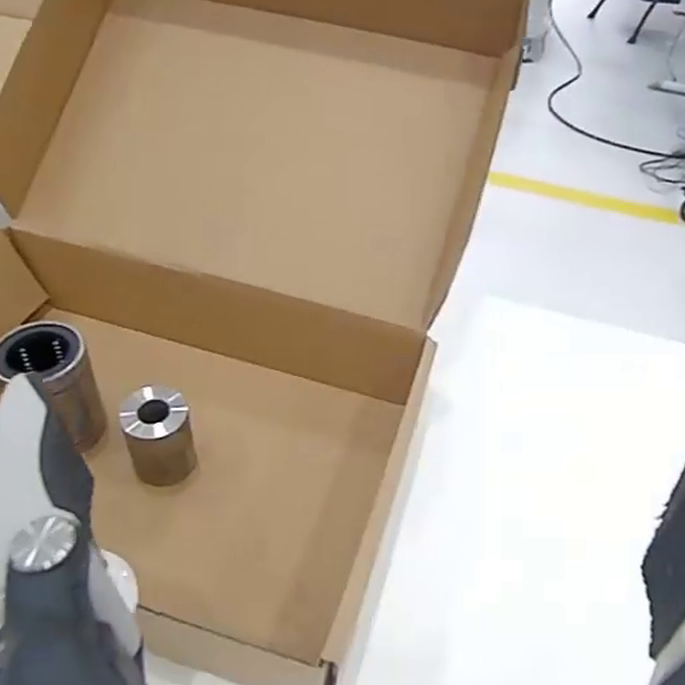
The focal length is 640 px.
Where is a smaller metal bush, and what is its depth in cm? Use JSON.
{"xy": [157, 432], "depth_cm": 35.4}
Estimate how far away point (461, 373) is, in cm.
48.8
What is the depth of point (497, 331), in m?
0.53
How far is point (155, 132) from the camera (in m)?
0.45
